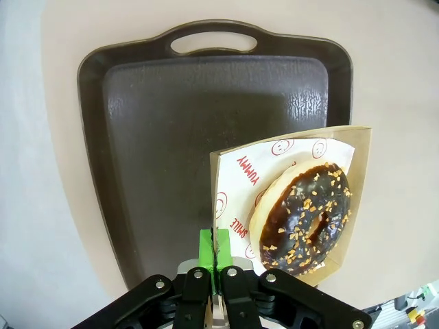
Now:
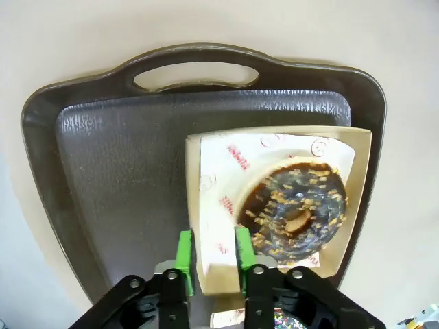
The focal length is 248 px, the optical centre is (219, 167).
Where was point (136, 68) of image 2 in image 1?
[173, 35]
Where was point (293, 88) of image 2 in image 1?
[283, 54]
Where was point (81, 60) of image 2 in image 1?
[128, 32]
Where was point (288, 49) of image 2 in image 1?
[279, 28]
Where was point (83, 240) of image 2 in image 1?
[113, 180]
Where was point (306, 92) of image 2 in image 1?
[293, 57]
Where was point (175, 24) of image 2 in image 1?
[199, 9]
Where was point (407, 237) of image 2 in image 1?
[395, 193]
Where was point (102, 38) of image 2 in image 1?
[145, 18]
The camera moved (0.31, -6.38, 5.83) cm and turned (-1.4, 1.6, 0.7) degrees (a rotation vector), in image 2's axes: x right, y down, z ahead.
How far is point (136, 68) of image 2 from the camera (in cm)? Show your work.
In image 1: (173, 35)
Lens distortion: too large to triangulate
Depth ≈ 14.1 cm
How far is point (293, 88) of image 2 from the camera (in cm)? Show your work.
In image 1: (283, 54)
Lens distortion: too large to triangulate
Depth ≈ 17.2 cm
